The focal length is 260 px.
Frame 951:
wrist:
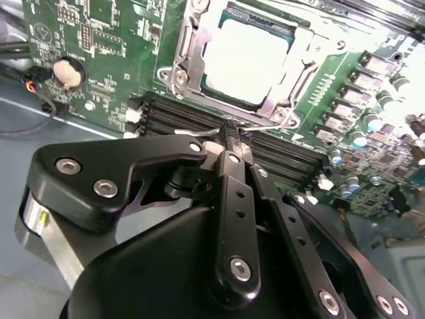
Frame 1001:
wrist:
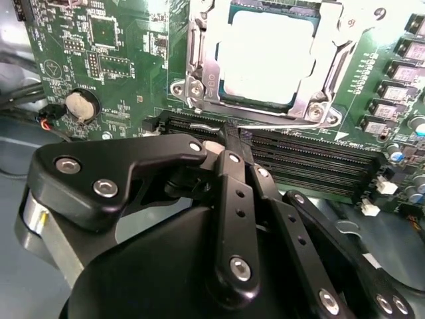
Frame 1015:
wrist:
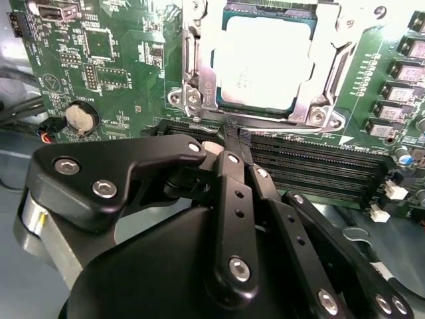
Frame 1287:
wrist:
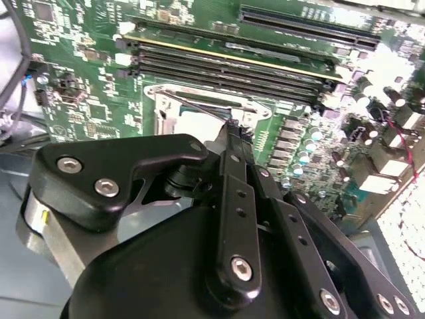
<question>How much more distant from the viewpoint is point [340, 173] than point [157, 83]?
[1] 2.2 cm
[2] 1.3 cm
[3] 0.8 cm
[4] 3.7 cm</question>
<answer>4</answer>
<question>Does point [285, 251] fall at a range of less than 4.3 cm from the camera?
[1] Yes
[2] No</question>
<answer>2</answer>
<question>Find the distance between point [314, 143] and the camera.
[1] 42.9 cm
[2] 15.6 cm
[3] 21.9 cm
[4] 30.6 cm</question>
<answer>3</answer>
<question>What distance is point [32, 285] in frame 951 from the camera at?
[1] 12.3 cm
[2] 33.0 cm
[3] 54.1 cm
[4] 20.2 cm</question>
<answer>1</answer>
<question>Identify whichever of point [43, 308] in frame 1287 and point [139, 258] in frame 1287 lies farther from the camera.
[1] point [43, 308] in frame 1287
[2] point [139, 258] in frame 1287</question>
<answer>1</answer>
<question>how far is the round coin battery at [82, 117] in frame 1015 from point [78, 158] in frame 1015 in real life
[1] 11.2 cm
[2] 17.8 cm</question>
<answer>1</answer>
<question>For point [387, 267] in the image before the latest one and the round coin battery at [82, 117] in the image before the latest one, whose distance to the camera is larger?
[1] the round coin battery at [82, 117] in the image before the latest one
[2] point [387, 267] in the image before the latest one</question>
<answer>1</answer>
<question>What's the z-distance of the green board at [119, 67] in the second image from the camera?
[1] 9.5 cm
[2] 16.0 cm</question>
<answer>2</answer>
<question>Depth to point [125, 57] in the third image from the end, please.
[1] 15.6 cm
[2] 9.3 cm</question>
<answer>1</answer>
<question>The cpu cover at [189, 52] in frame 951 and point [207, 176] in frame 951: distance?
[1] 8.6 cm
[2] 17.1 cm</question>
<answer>1</answer>
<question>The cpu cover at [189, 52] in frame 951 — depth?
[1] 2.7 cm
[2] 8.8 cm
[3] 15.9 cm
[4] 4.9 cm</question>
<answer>3</answer>
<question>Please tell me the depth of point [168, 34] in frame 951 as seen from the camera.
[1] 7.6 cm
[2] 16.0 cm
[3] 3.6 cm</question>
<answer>2</answer>
